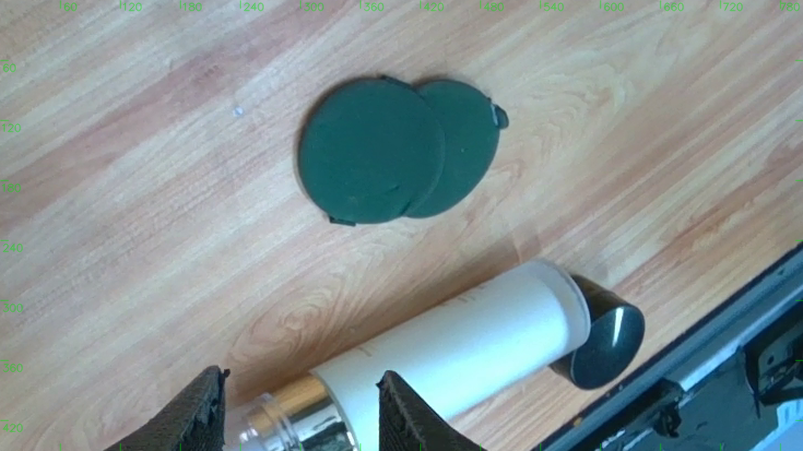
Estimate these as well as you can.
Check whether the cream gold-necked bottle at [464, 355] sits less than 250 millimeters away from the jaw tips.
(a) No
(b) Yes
b
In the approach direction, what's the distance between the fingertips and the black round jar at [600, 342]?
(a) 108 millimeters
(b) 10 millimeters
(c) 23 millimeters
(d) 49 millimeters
a
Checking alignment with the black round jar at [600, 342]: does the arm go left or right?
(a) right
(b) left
a
